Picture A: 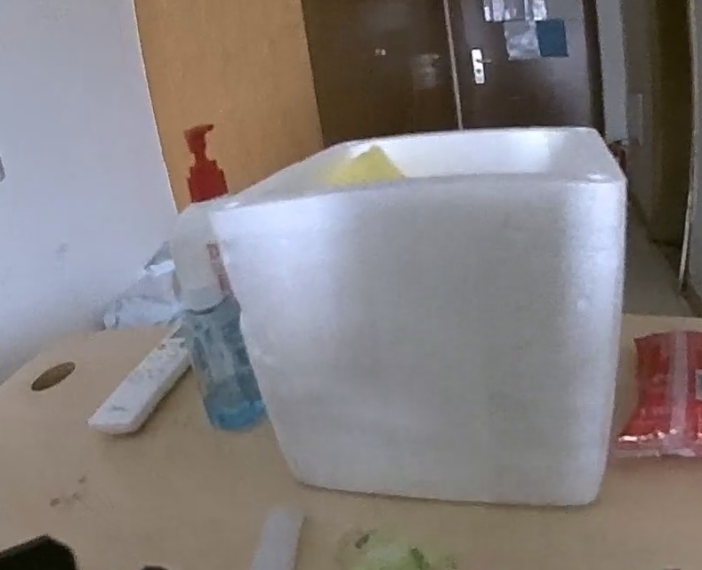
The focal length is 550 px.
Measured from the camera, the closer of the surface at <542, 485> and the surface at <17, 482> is the surface at <542, 485>.
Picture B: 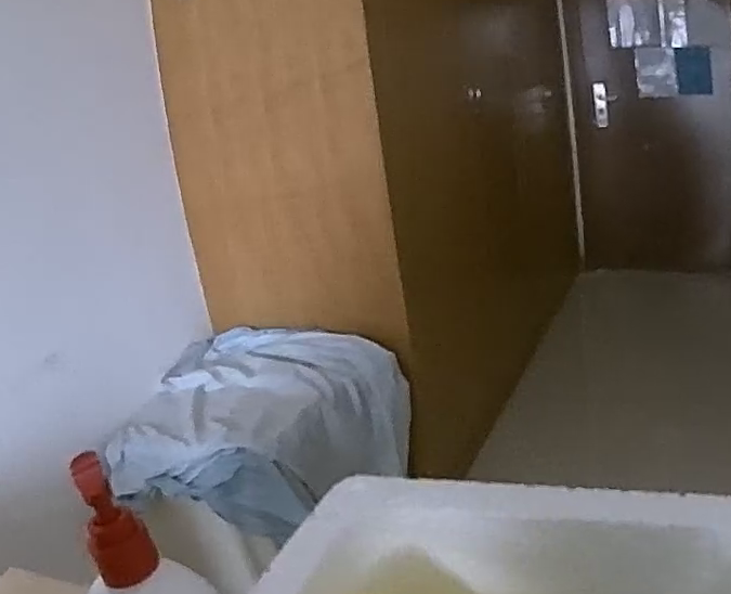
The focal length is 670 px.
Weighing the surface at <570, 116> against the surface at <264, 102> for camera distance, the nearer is the surface at <264, 102>.
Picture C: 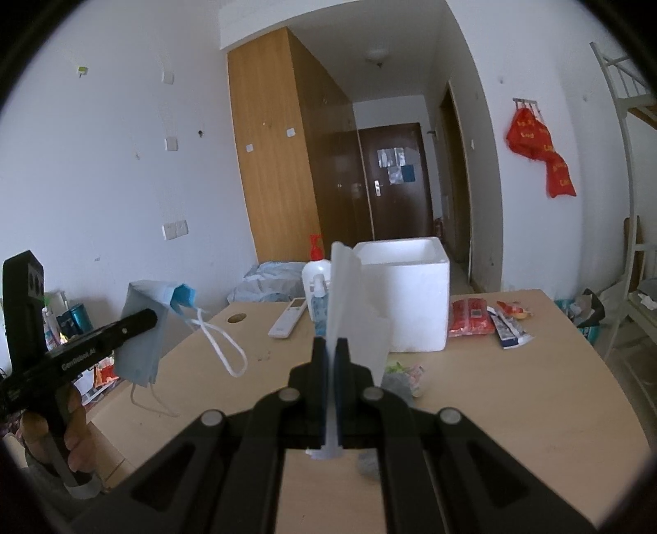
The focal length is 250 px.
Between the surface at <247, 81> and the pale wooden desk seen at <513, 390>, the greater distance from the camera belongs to the surface at <247, 81>.
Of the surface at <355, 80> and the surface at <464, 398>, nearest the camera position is the surface at <464, 398>.
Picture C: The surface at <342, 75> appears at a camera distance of 237.9 cm.
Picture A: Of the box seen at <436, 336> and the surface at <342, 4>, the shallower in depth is the box seen at <436, 336>.
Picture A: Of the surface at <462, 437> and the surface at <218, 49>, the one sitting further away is the surface at <218, 49>.
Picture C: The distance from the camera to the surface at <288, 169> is 168.6 cm.
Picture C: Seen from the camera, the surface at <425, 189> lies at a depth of 365.6 cm.
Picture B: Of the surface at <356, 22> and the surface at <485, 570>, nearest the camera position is the surface at <485, 570>.
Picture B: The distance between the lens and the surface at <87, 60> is 143.0 cm.
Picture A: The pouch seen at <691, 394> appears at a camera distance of 24.8 cm.
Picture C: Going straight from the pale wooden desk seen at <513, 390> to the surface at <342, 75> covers 342.8 cm.
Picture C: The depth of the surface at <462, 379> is 32.1 cm.
